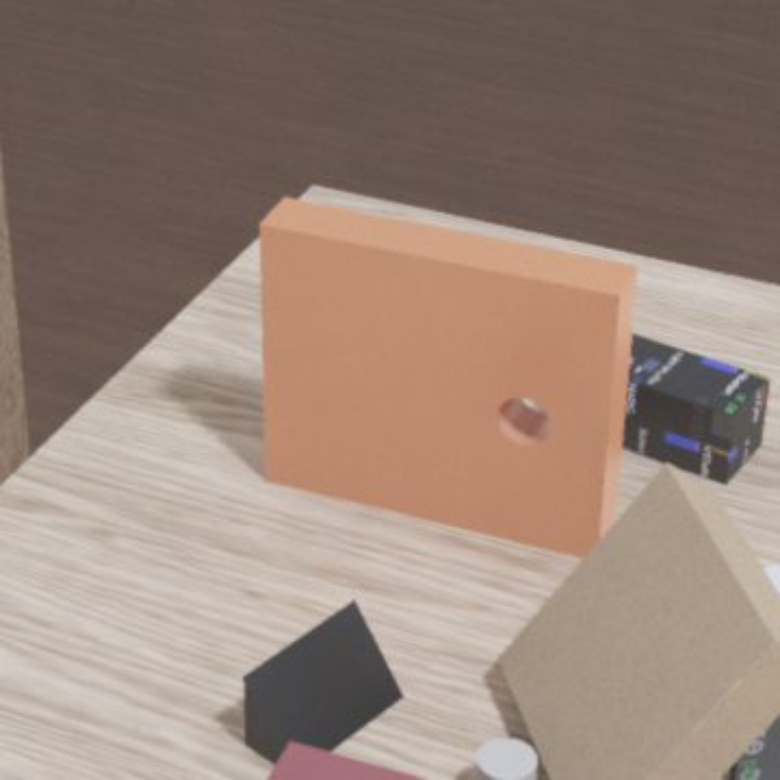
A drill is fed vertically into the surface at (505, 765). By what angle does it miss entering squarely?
Roughly 0 deg.
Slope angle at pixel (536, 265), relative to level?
Roughly 0 deg.
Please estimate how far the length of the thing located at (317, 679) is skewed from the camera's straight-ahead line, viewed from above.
Roughly 41 deg.
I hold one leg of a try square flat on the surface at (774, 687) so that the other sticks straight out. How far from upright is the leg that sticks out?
Roughly 90 deg.
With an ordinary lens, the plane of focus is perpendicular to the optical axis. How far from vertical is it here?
Roughly 33 deg.
